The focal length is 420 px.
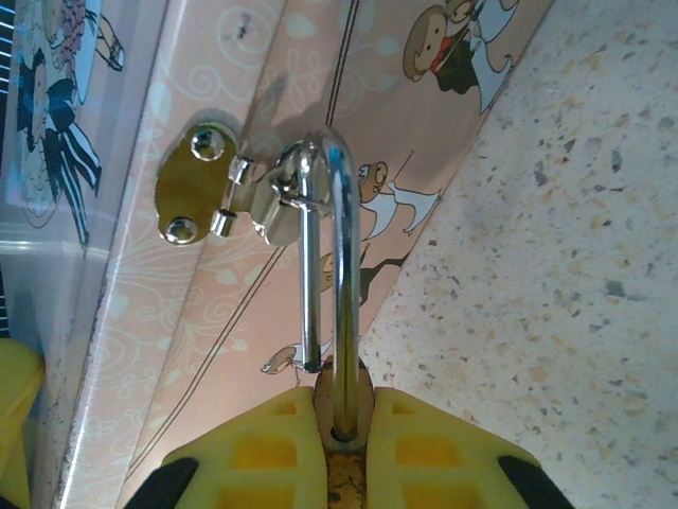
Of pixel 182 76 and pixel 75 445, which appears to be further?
pixel 75 445

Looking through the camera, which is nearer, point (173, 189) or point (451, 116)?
point (173, 189)

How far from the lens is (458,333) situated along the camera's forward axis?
0.118m

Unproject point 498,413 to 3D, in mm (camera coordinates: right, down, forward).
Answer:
(42, 41, 109)

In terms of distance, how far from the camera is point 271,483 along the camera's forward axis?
0.192 feet

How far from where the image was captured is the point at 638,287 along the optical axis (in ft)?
0.287

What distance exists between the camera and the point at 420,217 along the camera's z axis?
12.2cm

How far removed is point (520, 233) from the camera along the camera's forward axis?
0.347 ft

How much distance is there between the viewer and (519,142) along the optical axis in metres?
0.106

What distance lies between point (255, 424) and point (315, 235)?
1.42 inches

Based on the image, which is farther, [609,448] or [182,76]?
[609,448]

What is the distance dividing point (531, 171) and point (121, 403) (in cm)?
11.0

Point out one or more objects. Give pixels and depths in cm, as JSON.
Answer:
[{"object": "hasp", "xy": [201, 186], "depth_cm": 7.0}, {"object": "padlock", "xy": [350, 382], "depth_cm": 7.2}]

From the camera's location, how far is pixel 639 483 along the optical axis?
8.7cm

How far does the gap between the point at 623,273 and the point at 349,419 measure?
2.65 inches

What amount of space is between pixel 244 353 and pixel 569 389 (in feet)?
0.260

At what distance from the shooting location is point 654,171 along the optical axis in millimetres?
86

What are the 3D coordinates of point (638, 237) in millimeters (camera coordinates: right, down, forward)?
(64, -5, 88)
